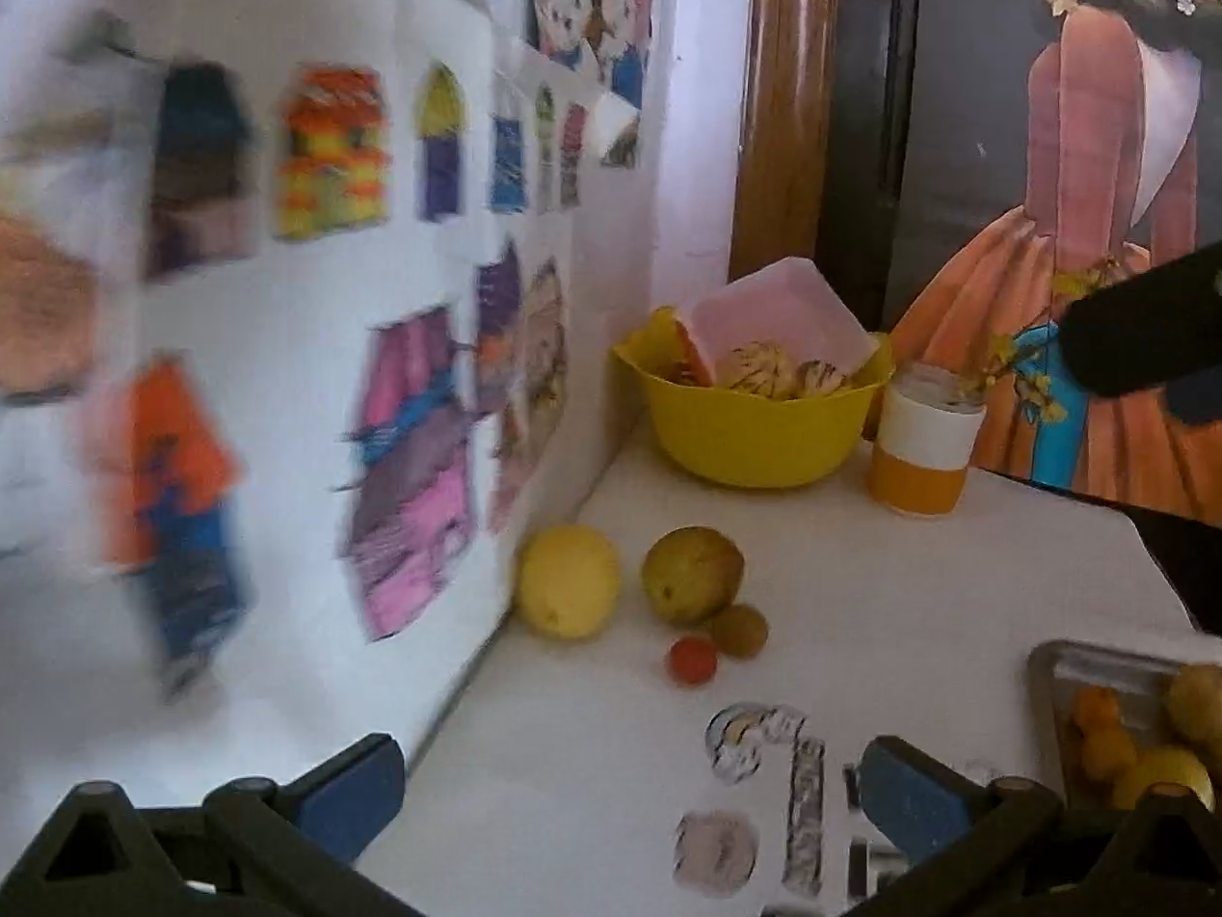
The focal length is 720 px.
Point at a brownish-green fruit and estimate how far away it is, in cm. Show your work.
Position in the image: (693, 571)
Opposite edges: (648, 601), (735, 546)
Size in the image = √((735 − 648)² + (601 − 546)²) = 103 px
Actual size ≈ 5.5 cm
Depth = focal length × actual size / size in the image = 720 × 5.5 / 103 = 38.4 cm
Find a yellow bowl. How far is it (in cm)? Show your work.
Position in the image: (725, 436)
Opposite edges: (643, 390), (866, 418)
Size in the image = √((866 − 643)² + (418 − 390)²) = 225 px
Actual size ≈ 16.4 cm
Depth = focal length × actual size / size in the image = 720 × 16.4 / 225 = 52.5 cm
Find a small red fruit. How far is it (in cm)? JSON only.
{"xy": [693, 658], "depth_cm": 34.6}
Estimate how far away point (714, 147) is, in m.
0.545
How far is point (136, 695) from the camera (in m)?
0.134
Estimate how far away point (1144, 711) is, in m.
0.340
